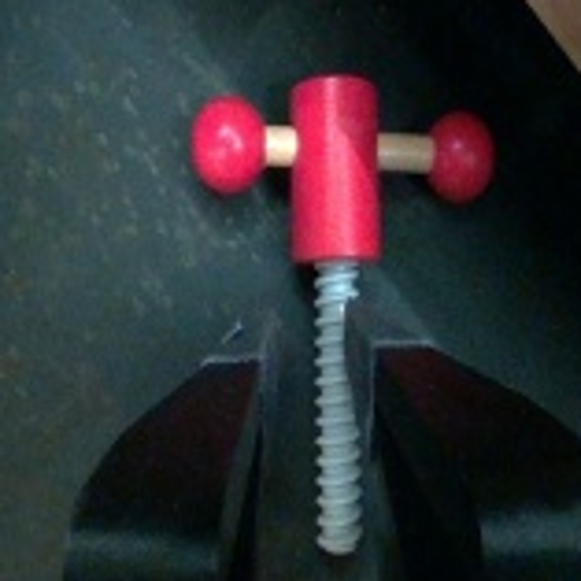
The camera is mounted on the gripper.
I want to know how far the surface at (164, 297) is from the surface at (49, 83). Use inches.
1.8 inches
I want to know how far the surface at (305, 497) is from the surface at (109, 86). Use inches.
3.5 inches
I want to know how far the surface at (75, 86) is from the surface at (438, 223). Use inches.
3.7 inches
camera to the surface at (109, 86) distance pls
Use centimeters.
13.6 centimeters
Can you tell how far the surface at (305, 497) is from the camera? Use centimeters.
14.5 centimeters
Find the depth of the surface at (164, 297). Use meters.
0.137 meters
